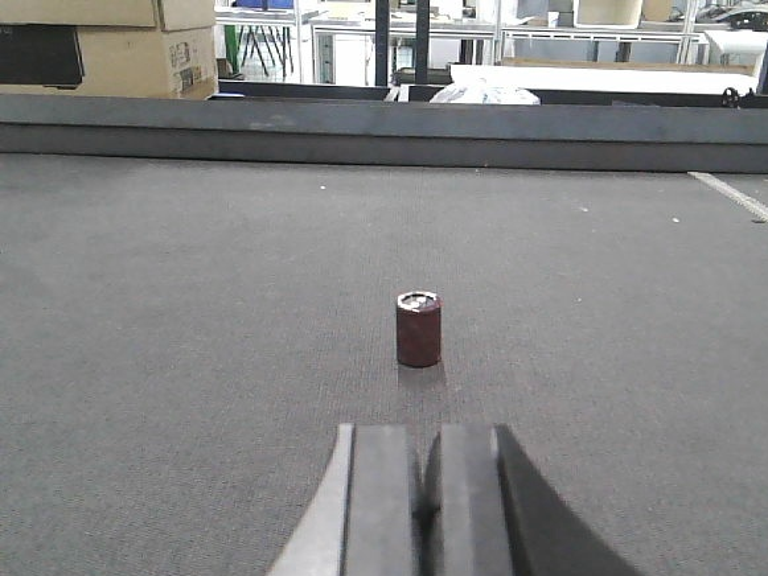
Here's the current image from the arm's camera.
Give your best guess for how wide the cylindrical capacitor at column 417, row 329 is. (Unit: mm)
29 millimetres
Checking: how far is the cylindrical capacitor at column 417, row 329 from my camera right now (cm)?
42.1 centimetres
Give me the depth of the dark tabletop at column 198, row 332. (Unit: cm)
46.6 centimetres
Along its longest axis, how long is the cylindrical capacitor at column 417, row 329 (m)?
0.051 metres
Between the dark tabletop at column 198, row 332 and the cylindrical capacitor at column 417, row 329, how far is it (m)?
0.161 metres
